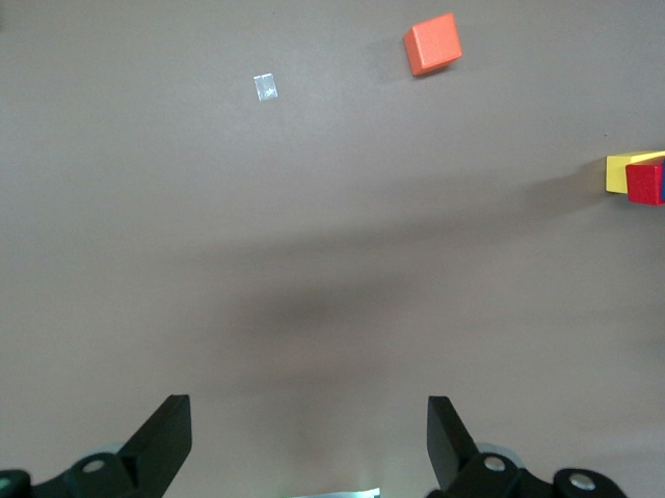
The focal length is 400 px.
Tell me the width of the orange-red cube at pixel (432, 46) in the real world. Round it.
It measures about 6 cm.
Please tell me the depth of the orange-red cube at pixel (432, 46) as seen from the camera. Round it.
It's roughly 47 cm from the lens.
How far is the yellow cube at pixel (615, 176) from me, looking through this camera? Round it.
It's roughly 55 cm from the lens.
